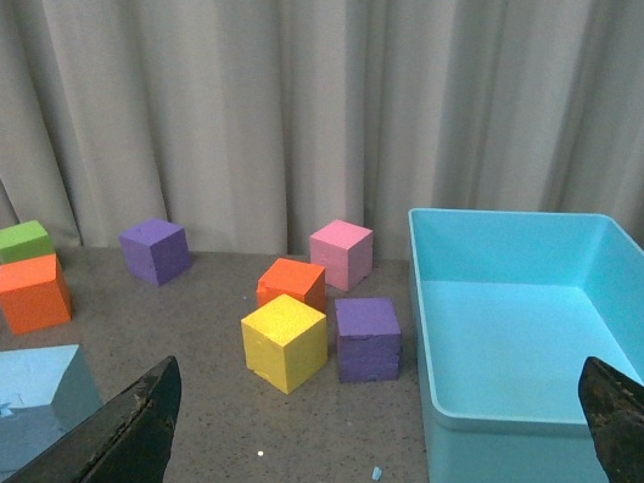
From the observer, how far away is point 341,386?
18.51 inches

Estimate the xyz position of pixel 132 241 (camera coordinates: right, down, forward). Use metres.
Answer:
(-0.244, 0.000, 0.628)

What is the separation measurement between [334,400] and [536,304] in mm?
289

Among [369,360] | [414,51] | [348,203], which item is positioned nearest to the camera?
[369,360]

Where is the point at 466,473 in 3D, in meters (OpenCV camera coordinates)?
(0.106, 0.170, 0.343)

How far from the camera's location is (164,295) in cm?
61.7

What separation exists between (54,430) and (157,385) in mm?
300

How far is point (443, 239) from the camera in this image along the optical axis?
2.005ft

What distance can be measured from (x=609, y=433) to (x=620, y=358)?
49.1cm

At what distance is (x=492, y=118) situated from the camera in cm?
64.7

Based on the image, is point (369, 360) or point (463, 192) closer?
point (369, 360)

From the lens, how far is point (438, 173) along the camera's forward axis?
0.65m

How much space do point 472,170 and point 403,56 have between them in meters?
0.19

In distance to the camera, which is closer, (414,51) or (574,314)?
(574,314)

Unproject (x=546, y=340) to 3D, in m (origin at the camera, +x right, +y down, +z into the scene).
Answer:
(0.246, 0.108, 0.522)

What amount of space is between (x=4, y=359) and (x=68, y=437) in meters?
0.34

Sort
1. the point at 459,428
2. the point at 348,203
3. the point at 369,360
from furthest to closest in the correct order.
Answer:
the point at 348,203
the point at 369,360
the point at 459,428

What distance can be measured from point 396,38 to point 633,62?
288 millimetres

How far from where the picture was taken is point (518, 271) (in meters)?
0.62

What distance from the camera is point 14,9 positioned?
1.976 feet

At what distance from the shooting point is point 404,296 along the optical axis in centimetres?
61.2

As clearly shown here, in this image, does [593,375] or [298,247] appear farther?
[298,247]

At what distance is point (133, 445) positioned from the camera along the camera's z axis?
7.8 cm
